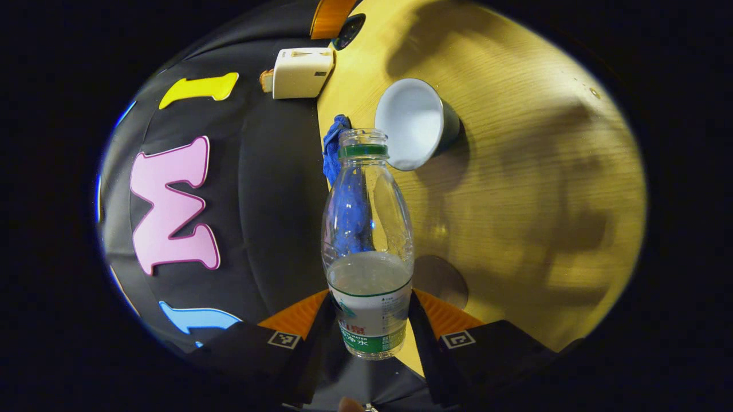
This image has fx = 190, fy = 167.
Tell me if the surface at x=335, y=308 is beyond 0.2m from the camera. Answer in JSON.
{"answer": false}
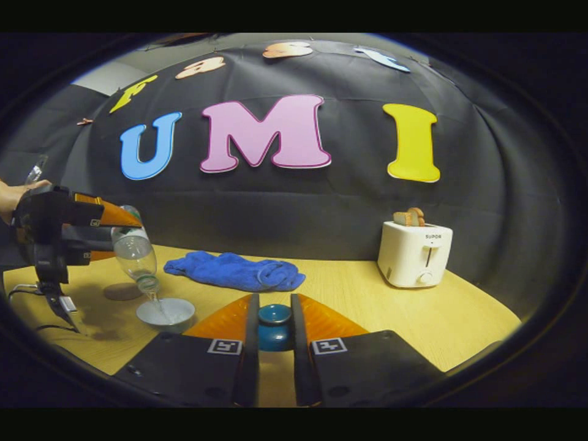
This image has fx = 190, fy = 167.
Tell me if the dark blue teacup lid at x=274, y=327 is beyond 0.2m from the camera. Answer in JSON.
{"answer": false}
